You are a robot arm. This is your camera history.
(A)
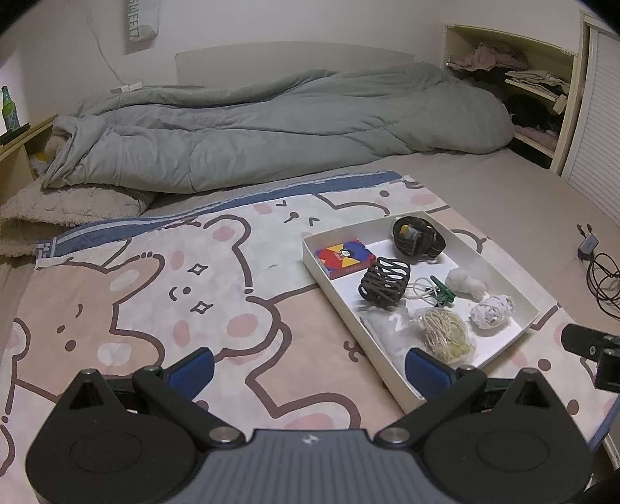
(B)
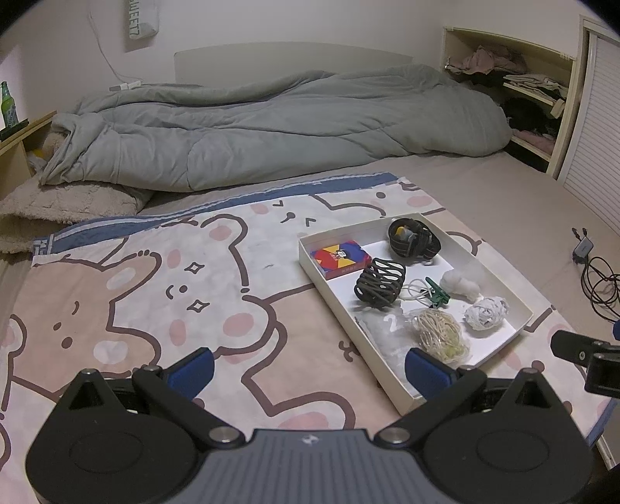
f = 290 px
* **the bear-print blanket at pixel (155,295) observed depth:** 17.6 inches
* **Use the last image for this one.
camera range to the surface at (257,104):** 32.7 inches
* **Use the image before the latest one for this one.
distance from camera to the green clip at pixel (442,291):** 16.6 inches
